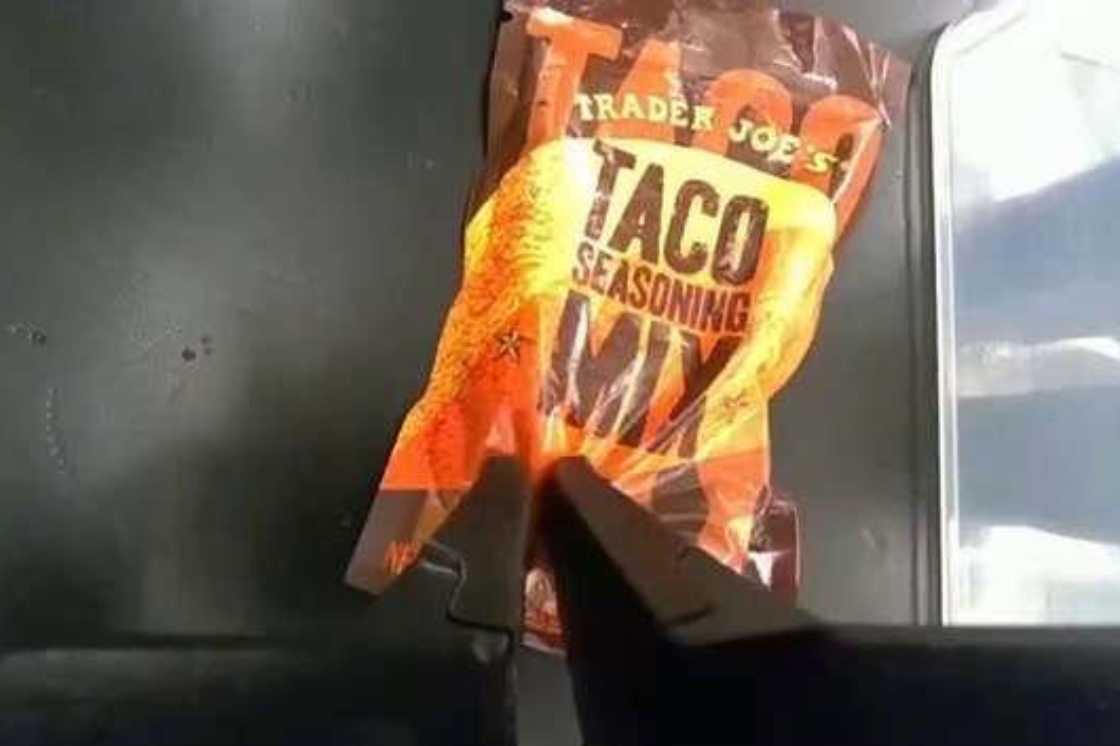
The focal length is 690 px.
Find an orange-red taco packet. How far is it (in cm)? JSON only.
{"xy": [689, 113], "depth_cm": 12.5}
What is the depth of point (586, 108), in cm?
12.2
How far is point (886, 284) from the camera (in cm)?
14.6
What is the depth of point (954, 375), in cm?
14.8
